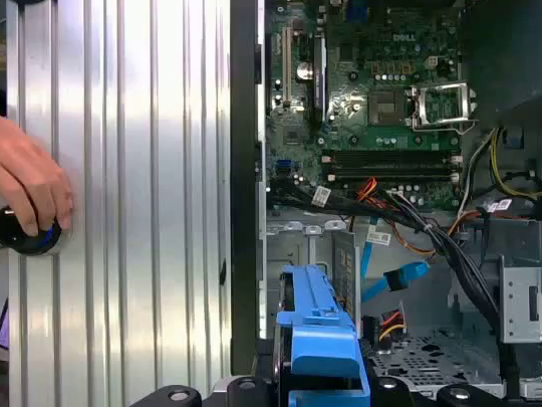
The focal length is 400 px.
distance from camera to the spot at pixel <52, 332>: 48 cm.
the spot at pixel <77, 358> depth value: 48 cm.
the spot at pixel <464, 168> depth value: 46 cm.
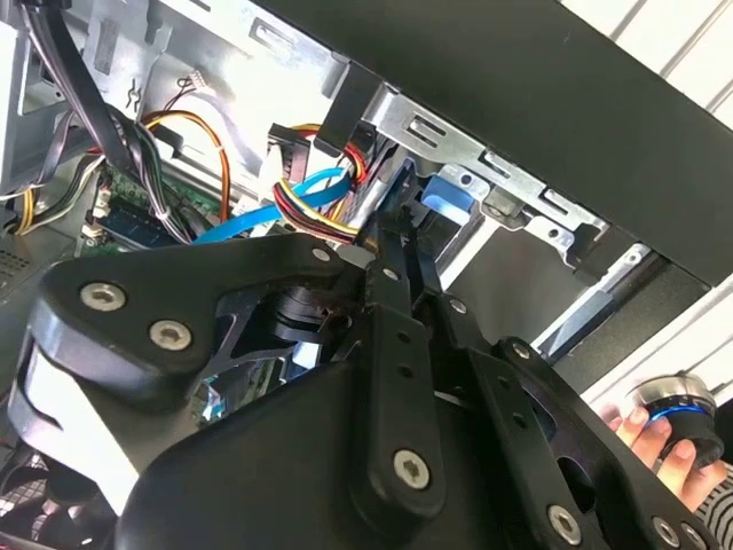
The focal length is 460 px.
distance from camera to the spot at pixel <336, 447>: 7 cm.
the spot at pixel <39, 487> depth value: 33 cm.
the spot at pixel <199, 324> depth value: 7 cm.
